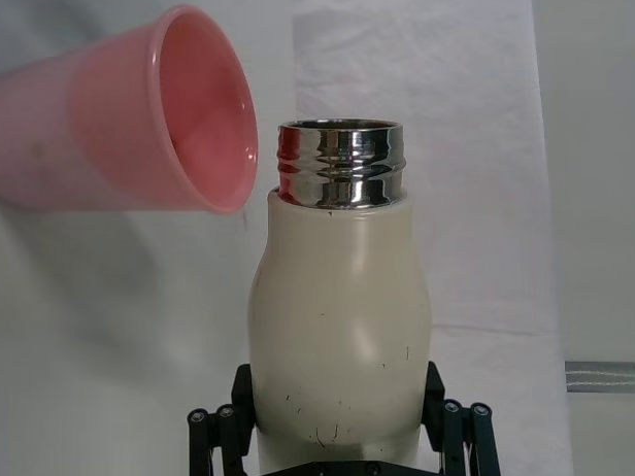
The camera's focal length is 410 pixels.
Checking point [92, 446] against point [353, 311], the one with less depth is point [353, 311].
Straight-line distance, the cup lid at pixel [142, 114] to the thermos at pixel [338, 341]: 87 millimetres.
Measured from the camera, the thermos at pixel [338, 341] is 128 millimetres away.
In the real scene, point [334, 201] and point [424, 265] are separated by 429 millimetres, point to point.
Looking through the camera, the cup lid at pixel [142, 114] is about 109 millimetres away.
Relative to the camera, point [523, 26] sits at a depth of 524 millimetres.
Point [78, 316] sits 178 millimetres from the camera.
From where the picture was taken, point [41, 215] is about 165 millimetres away.
